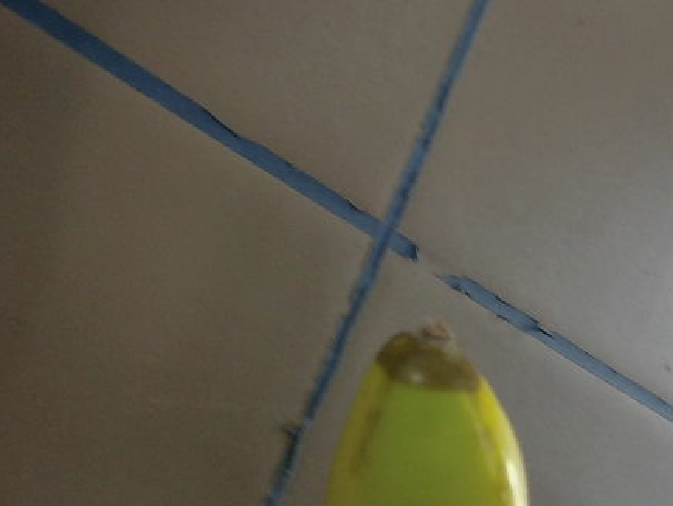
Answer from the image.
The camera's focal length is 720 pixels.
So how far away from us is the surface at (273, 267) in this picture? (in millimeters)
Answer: 359 mm
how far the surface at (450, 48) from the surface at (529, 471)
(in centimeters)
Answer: 26.1 cm
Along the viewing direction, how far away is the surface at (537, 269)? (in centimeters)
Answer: 44.4 cm
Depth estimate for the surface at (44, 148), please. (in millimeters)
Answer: 305 mm
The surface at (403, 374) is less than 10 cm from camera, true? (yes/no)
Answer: No
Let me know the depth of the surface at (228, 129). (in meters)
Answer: 0.343 m
